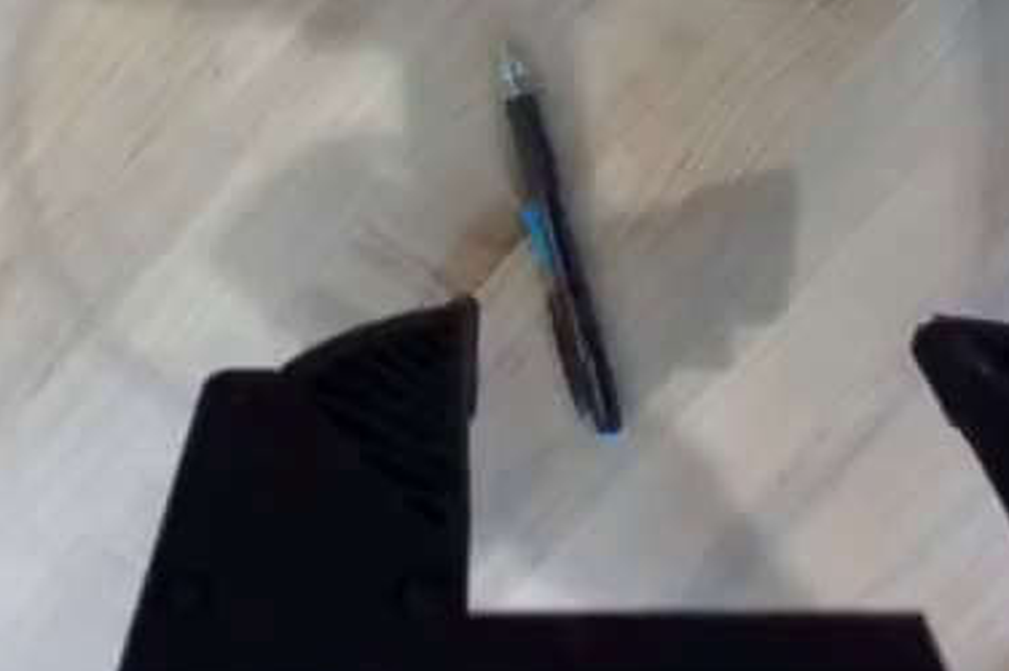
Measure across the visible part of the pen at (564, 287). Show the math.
Real size ≈ 13.9 cm
Edge pixels: (503, 56), (603, 434)
Apparent size = √((603 − 503)² + (434 − 56)²) = 391 px
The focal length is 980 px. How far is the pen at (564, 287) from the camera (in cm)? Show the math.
Distance from the camera = focal length × real size / apparent size = 980 × 13.9 / 391 = 34.8 cm
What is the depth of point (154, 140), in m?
0.329
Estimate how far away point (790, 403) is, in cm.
37.0
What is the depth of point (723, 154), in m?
0.351
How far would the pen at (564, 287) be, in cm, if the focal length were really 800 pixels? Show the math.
Distance from the camera = focal length × real size / apparent size = 800 × 13.9 / 391 = 28.4 cm
